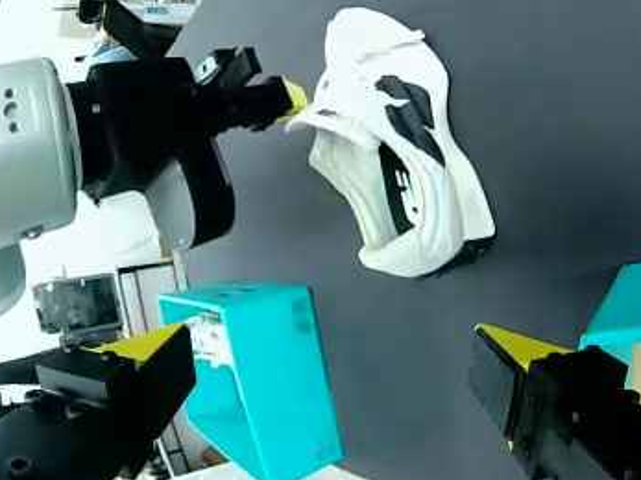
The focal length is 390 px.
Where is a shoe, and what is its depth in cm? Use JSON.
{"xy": [394, 146], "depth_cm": 30.7}
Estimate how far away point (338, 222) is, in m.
0.497
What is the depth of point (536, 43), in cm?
28.8
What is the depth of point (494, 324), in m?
0.333
